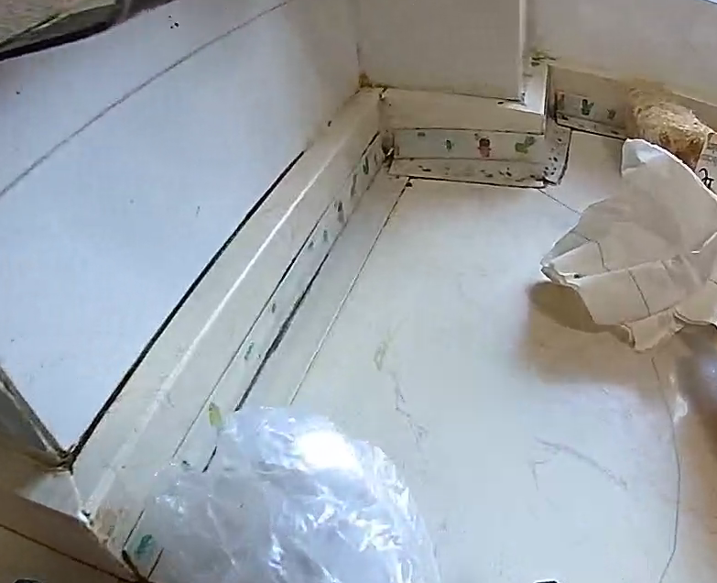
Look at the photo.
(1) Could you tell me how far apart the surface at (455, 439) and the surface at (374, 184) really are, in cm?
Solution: roughly 16.1 centimeters
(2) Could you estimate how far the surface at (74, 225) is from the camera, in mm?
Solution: roughly 125 millimeters
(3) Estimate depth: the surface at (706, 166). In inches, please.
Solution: roughly 8.8 inches
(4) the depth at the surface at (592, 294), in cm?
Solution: roughly 20.2 centimeters
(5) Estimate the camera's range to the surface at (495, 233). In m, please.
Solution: roughly 0.265 meters
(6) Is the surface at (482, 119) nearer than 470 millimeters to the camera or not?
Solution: yes
